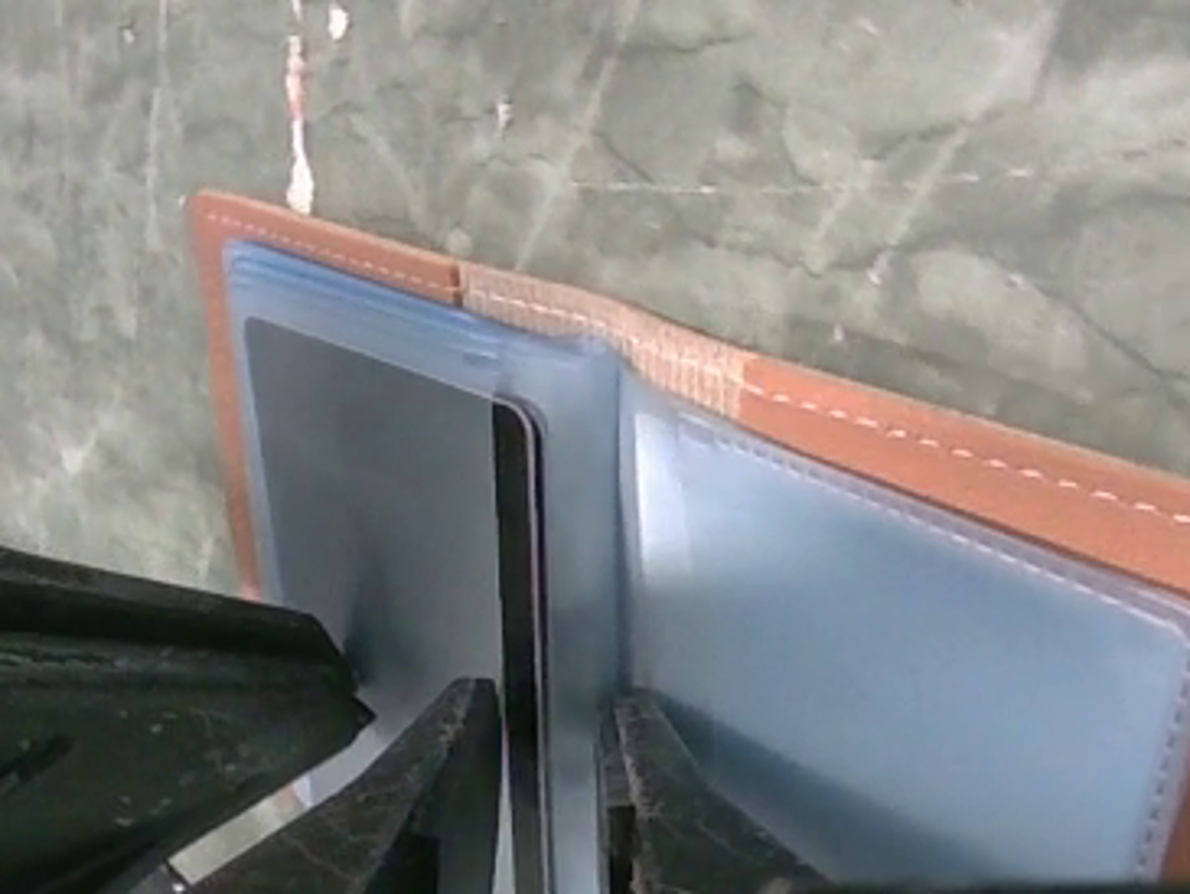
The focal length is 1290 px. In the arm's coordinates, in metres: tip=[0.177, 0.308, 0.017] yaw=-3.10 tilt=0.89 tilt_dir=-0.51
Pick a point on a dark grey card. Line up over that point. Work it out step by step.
Dark grey card: at (366, 497)
Spot straight below the gripper: (571, 696)
Offset right in the picture ≈ -0.034 m
Offset up in the picture ≈ 0.015 m
Picture right, in the arm's axes = (cos(yaw), sin(yaw)) = (cos(-3.10), sin(-3.10)) = (-0.999, -0.042)
Picture up, in the arm's axes = (-sin(yaw), cos(yaw)) = (0.042, -0.999)
Move = offset right * picture right + offset up * picture up = -0.034 * (-0.999, -0.042) + 0.015 * (0.042, -0.999) = (0.035, -0.014) m
Goal = tip + move = (0.177, 0.308) + (0.035, -0.014) = (0.212, 0.294) m
Distance to move = sqrt(0.035^2 + (-0.014)^2) = 0.038 m
Already lined up (within 0.02 m)? 0.038 >= 0.02, so no
